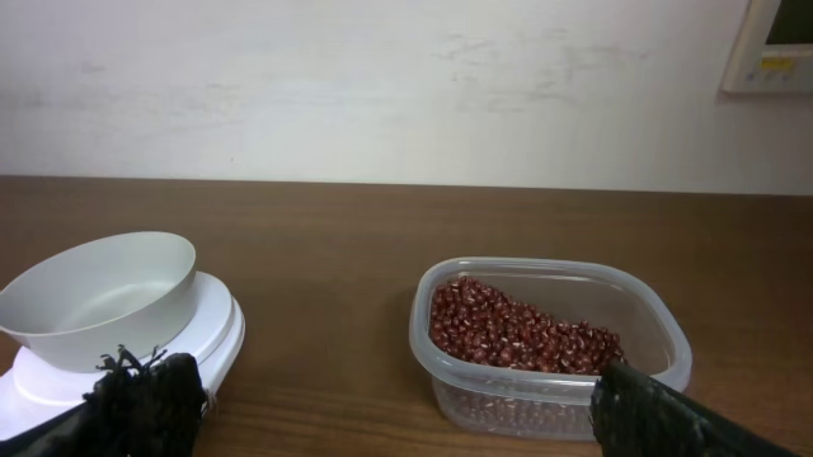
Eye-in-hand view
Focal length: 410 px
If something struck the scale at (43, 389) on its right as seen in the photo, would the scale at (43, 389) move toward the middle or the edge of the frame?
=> the edge
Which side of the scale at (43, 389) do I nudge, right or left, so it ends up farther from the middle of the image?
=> right
